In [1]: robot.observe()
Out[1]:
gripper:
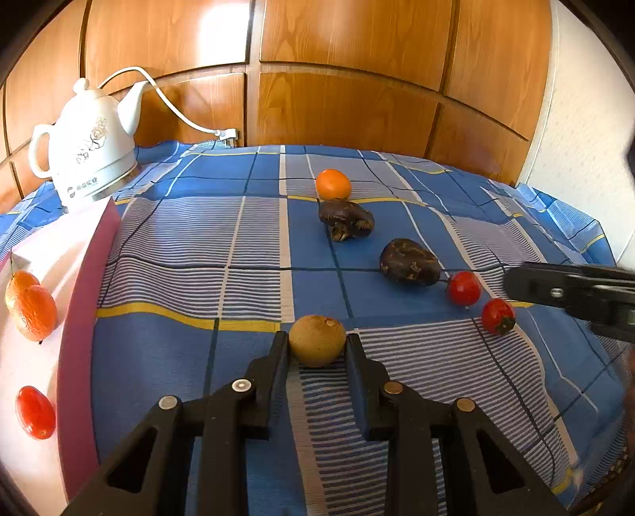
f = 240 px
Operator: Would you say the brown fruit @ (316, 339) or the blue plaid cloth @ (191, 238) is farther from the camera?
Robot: I'd go with the blue plaid cloth.
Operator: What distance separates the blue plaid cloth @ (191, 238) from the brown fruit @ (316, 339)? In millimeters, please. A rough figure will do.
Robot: About 136 millimeters.
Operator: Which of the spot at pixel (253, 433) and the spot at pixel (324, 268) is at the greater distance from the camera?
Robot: The spot at pixel (324, 268) sits farther back.
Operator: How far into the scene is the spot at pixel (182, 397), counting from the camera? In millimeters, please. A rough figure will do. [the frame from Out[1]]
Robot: About 88 millimeters from the camera.
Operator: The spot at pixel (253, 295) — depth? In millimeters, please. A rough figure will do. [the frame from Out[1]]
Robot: Close to 145 millimeters.
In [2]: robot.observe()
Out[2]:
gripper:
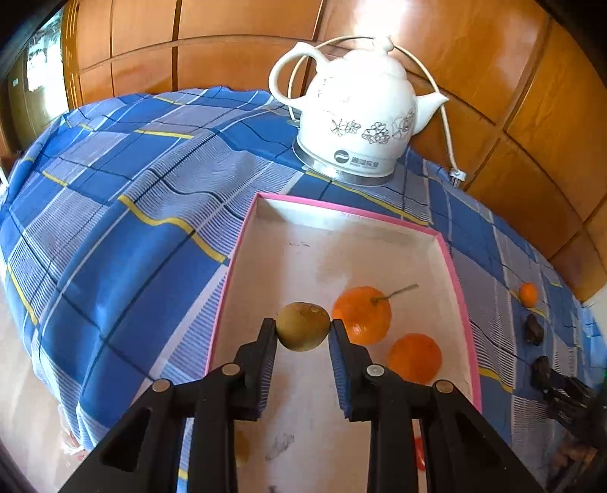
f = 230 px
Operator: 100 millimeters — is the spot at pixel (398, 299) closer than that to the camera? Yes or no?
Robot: No.
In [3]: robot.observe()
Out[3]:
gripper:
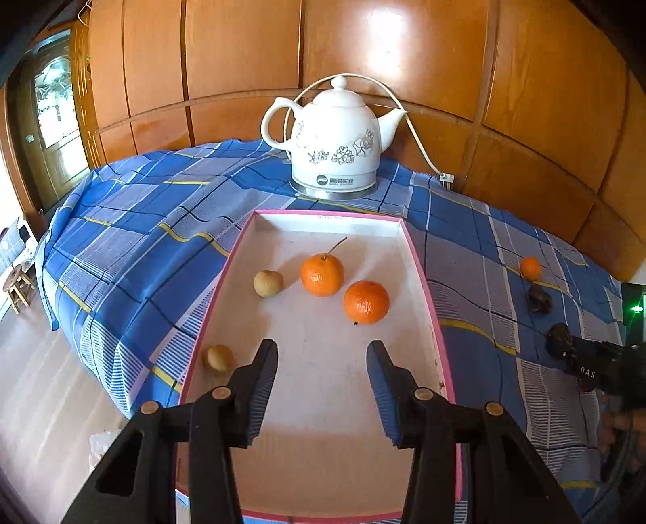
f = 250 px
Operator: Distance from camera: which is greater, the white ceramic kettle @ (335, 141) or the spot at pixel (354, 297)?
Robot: The white ceramic kettle @ (335, 141), it's more distant.
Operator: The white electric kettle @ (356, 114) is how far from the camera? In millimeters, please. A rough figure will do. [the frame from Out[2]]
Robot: It's about 209 millimeters away.
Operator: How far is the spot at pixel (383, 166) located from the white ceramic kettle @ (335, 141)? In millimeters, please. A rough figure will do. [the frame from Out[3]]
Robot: Just about 215 millimeters.
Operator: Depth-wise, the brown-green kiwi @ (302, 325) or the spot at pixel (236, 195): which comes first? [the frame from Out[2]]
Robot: The brown-green kiwi @ (302, 325), by the look of it.
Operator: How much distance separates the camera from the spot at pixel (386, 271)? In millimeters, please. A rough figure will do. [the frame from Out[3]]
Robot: I'd say 265 millimeters.
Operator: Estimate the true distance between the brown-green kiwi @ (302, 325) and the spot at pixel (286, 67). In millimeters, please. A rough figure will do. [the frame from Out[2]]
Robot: I get 499 millimeters.
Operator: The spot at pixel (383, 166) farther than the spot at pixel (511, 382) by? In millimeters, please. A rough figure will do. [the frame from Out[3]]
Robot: By about 313 millimeters.
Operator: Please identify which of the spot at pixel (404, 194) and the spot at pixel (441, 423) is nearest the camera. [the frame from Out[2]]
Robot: The spot at pixel (441, 423) sits closer.
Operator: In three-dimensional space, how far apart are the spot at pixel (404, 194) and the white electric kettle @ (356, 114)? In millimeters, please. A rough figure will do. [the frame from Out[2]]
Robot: Looks like 133 millimeters.
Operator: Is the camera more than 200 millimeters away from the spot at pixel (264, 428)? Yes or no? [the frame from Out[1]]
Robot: No.
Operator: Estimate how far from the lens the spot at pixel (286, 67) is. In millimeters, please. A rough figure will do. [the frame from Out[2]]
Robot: Around 351 millimeters.
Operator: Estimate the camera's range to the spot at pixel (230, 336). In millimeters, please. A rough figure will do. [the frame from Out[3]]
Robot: 203 millimeters or so.
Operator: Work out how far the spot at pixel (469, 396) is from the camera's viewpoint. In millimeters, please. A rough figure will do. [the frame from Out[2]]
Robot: Somewhere near 123 millimeters.
